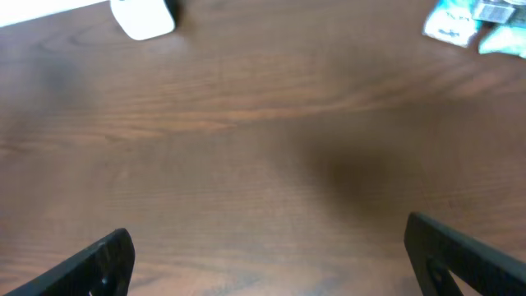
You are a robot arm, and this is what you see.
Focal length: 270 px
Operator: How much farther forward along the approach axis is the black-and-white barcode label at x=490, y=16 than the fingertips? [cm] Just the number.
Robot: 25.8
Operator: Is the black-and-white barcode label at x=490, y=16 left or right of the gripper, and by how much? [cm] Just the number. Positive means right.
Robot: 25.3
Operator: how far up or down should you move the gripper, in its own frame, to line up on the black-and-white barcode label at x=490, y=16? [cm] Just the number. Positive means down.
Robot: -8.1
